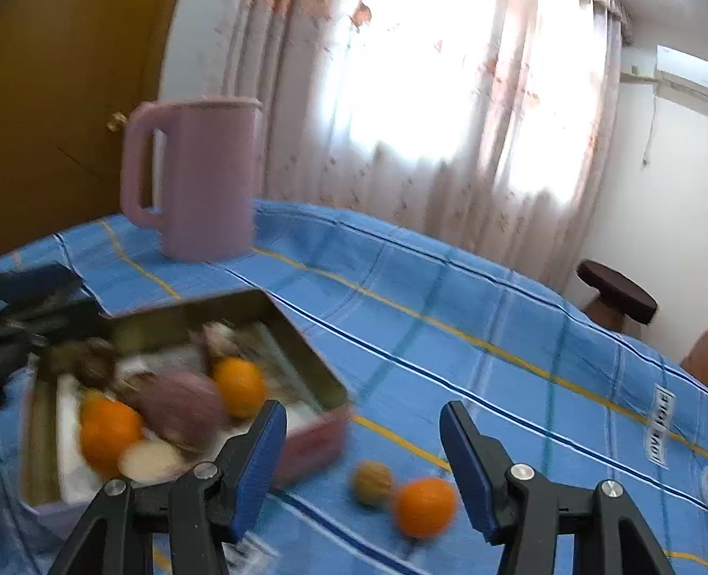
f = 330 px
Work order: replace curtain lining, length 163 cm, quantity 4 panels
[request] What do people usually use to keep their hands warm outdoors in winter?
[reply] Gloves or mittens
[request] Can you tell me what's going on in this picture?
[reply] Dark gripper fingers reach over a surface covered in blue plaid cloth, where there is a box of fruit and vegetables, a pink pitcher and a couple of loose round items.
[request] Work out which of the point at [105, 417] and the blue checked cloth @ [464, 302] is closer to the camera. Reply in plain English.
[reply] The nearer to the camera, of the point at [105, 417] and the blue checked cloth @ [464, 302], is the point at [105, 417].
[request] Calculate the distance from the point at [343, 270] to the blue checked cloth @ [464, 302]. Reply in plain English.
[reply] The 3D distance between the point at [343, 270] and the blue checked cloth @ [464, 302] comes to 5.8 in.
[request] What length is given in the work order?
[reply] 163 cm
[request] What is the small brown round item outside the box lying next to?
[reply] An orange round fruit
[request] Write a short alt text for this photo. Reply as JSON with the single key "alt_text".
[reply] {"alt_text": "Gripper fingers above a blue plaid cloth with a box of produce, a pink pitcher and a bright curtained window behind"}
